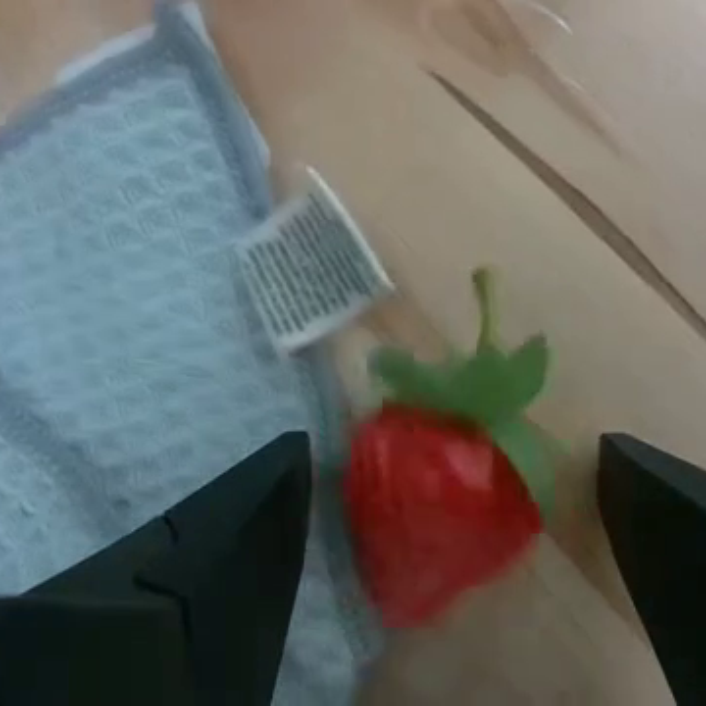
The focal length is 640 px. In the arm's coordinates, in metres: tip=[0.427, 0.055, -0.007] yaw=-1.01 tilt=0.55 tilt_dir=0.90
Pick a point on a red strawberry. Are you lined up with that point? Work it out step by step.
Red strawberry: at (442, 506)
Where the gripper would land: (473, 459)
Offset right in the picture ≈ -0.003 m
Offset up in the picture ≈ -0.006 m
Picture right, in the arm's axes = (cos(yaw), sin(yaw)) = (cos(-1.01), sin(-1.01)) = (0.532, -0.847)
Picture up, in the arm's axes = (-sin(yaw), cos(yaw)) = (0.847, 0.532)
Move = offset right · picture right + offset up · picture up = -0.003 · (0.532, -0.847) + (-0.006) · (0.847, 0.532) = (-0.007, -0.001) m
Target = tip + move = (0.427, 0.055) + (-0.007, -0.001) = (0.420, 0.054) m
Distance to move = √((-0.007)² + (-0.001)²) = 0.007 m
Lined up (within 0.02 m)? 0.007 < 0.02, so yes
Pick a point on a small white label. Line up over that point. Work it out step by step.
Small white label: at (316, 275)
Where the gripper would land: (473, 459)
Offset right in the picture ≈ -0.027 m
Offset up in the picture ≈ 0.032 m
Picture right, in the arm's axes = (cos(yaw), sin(yaw)) = (cos(-1.01), sin(-1.01)) = (0.532, -0.847)
Picture up, in the arm's axes = (-sin(yaw), cos(yaw)) = (0.847, 0.532)
Move = offset right · picture right + offset up · picture up = -0.027 · (0.532, -0.847) + 0.032 · (0.847, 0.532) = (0.013, 0.040) m
Target = tip + move = (0.427, 0.055) + (0.013, 0.040) = (0.440, 0.095) m
Distance to move = √(0.013² + 0.040²) = 0.042 m
Lined up before moving (within 0.02 m)? 0.042 ≥ 0.02, so no
